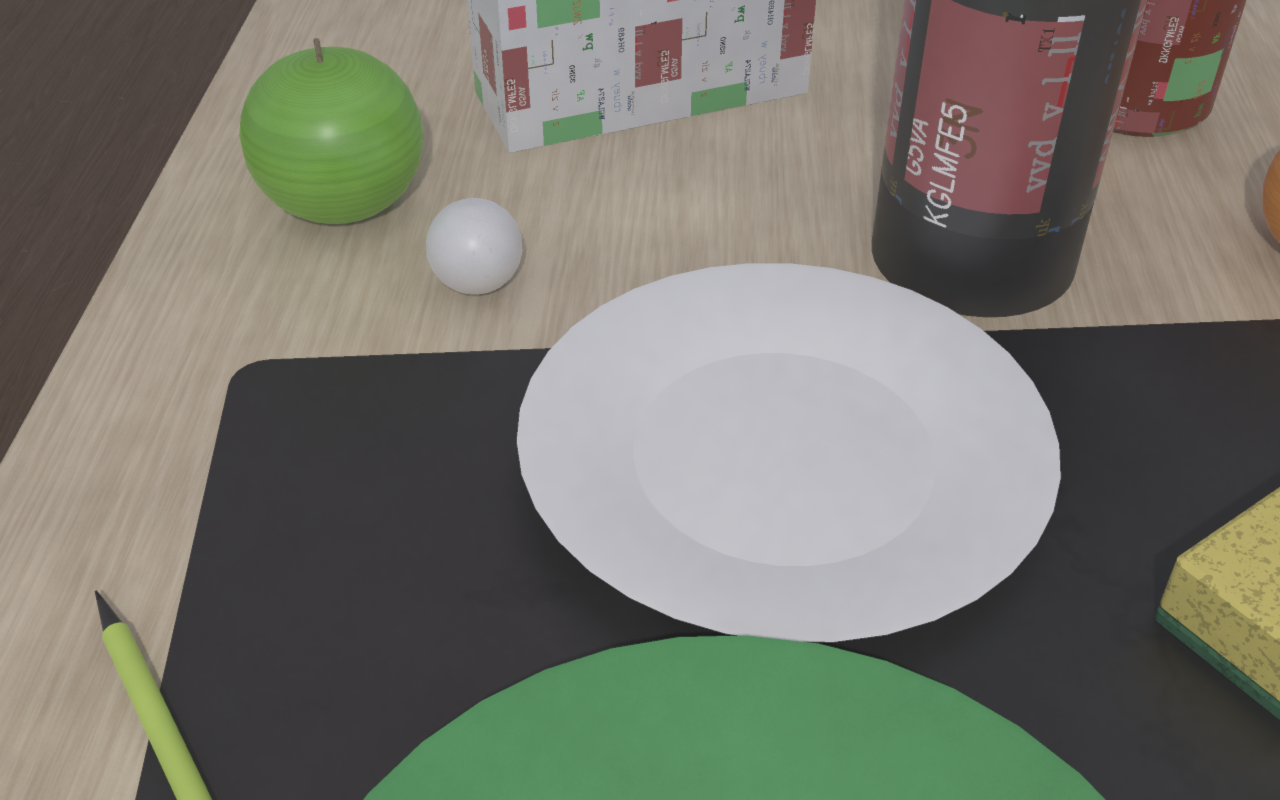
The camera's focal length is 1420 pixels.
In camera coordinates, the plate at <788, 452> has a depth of 52.1 cm.
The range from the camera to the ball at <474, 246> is 57.0 cm.
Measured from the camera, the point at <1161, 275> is 60.8 cm away.
